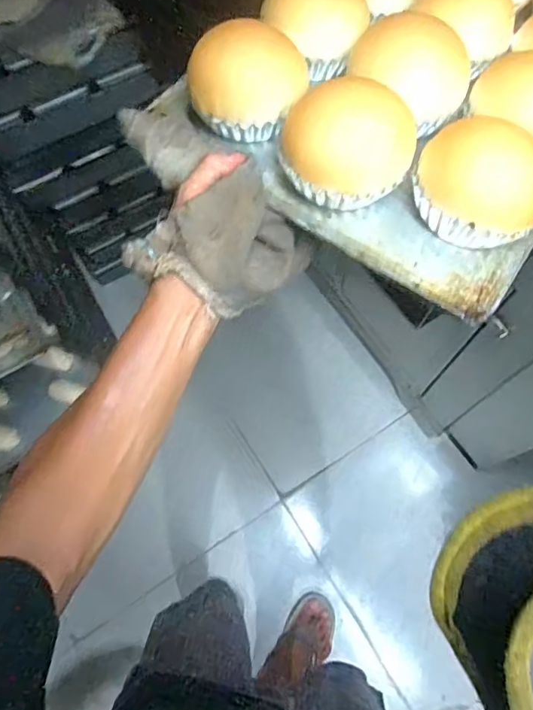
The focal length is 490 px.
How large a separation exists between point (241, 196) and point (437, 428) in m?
1.089

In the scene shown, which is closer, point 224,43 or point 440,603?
point 224,43

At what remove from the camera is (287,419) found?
54.04 inches

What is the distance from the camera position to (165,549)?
4.131ft

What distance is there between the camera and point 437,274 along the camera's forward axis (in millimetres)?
351

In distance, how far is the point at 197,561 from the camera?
1275 mm

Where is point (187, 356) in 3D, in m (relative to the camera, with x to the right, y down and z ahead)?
(-0.062, 0.001, 0.385)

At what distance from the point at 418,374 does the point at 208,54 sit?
42.24 inches

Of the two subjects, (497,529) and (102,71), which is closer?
(497,529)

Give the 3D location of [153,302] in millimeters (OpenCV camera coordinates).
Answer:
(-85, -40, 369)

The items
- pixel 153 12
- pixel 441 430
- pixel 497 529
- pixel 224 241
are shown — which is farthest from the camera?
pixel 441 430

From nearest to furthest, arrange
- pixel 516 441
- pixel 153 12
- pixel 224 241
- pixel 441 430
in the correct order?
pixel 224 241
pixel 153 12
pixel 516 441
pixel 441 430

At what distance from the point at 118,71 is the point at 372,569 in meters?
1.327

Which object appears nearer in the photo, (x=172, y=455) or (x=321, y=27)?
(x=321, y=27)

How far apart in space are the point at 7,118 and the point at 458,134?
921 millimetres

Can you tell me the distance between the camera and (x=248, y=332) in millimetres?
1336

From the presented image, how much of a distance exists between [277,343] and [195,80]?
101.5 cm

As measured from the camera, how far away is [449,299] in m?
0.342

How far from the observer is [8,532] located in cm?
33.4

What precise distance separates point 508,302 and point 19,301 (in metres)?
0.963

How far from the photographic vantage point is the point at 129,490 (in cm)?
37.4

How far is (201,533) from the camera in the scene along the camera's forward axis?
1.292 meters

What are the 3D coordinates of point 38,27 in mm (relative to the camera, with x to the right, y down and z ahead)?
(-430, -617, 878)
